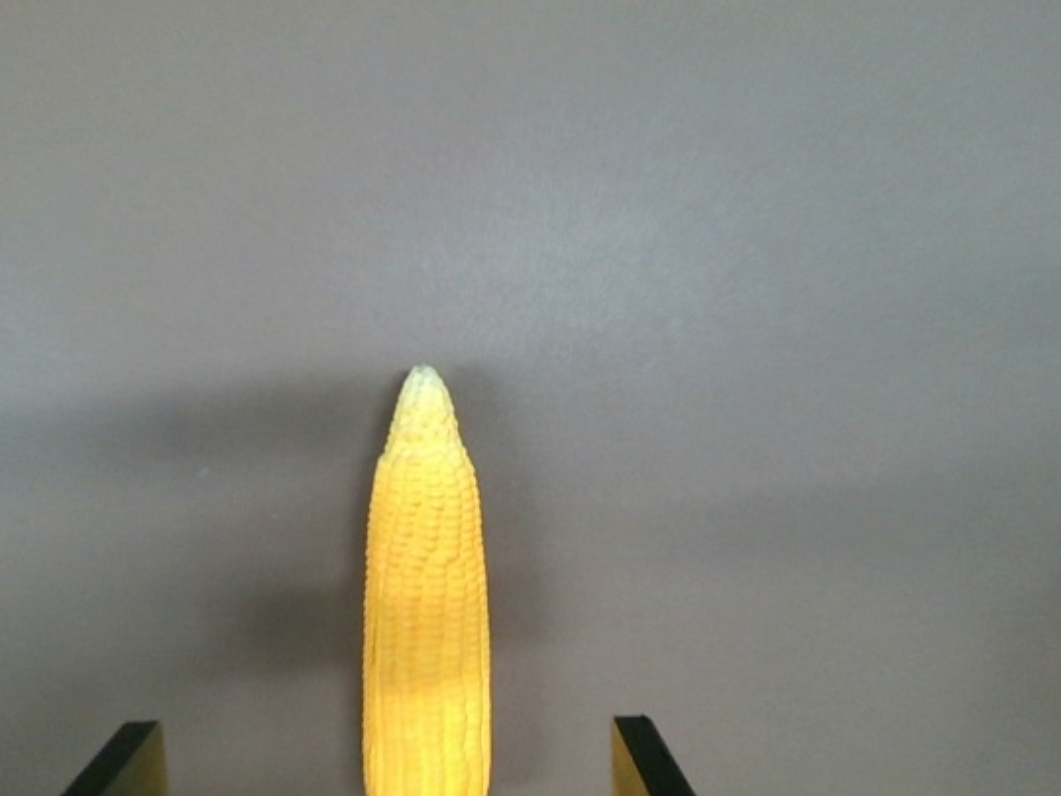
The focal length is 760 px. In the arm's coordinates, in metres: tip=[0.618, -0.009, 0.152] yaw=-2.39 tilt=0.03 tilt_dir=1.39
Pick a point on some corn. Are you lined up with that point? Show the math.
Corn: pixel (425, 653)
Spot straight below the gripper: (412, 594)
Error right in the picture ≈ 0.004 m
Error up in the picture ≈ -0.020 m
Picture right, in the arm's axes = (cos(yaw), sin(yaw)) = (cos(-2.39), sin(-2.39)) = (-0.731, -0.683)
Picture up, in the arm's axes = (-sin(yaw), cos(yaw)) = (0.683, -0.731)
Move = error right × picture right + error up × picture up = 0.004 × (-0.731, -0.683) + (-0.020) × (0.683, -0.731) = (-0.017, 0.012) m
New position = tip + move = (0.618, -0.009) + (-0.017, 0.012) = (0.601, 0.003) m
Distance to move = √((-0.017)² + 0.012²) = 0.021 m
Lined up (within 0.02 m)? 0.021 ≥ 0.02, so no
